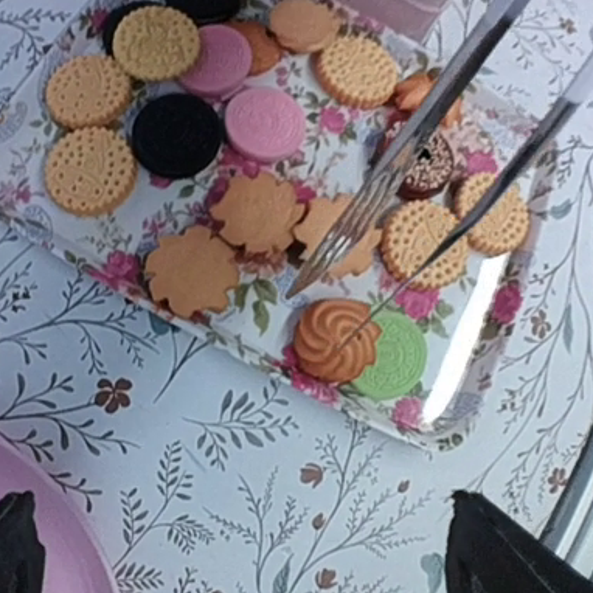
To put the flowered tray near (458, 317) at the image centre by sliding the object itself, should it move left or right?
Left
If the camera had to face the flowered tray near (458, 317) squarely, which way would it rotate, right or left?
Right
